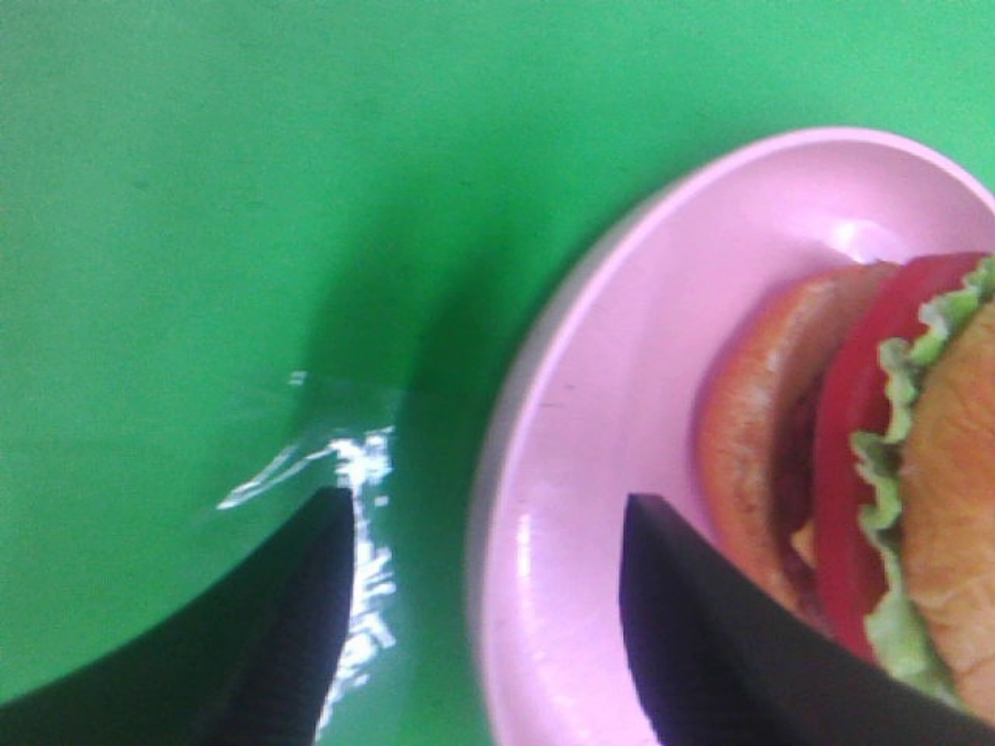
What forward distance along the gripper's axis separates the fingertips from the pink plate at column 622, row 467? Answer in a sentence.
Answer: To be level with the pink plate at column 622, row 467, the gripper must still advance 71 millimetres.
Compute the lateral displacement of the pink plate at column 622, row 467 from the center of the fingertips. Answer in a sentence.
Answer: Seen from the wrist camera, the pink plate at column 622, row 467 is offset from the fingertips by 33 millimetres to the right.
